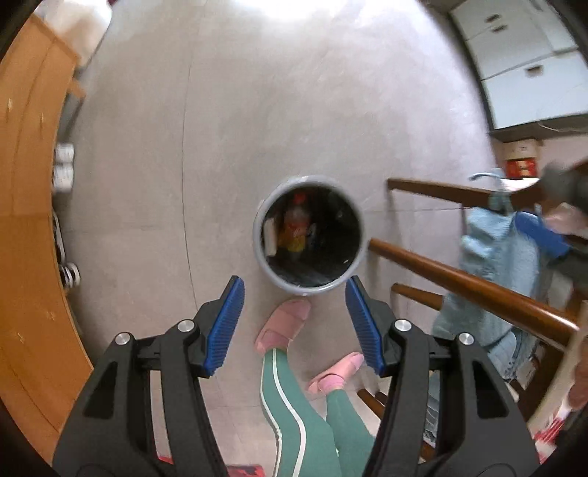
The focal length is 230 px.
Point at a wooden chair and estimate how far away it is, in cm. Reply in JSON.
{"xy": [459, 283], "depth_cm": 38.7}
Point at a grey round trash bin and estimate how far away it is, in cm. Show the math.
Pixel: (262, 253)
Edges: (263, 269), (353, 201)
Size in the image = sqrt((353 - 263)^2 + (269 - 201)^2) = 113 px
Actual size ≈ 23.1 cm
Depth = focal length * actual size / size in the image = 230 * 23.1 / 113 = 47.0 cm
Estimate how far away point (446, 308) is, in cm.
47.0
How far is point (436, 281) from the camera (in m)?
0.454
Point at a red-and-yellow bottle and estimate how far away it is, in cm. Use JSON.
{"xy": [294, 229], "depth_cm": 57.8}
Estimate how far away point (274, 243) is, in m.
0.503
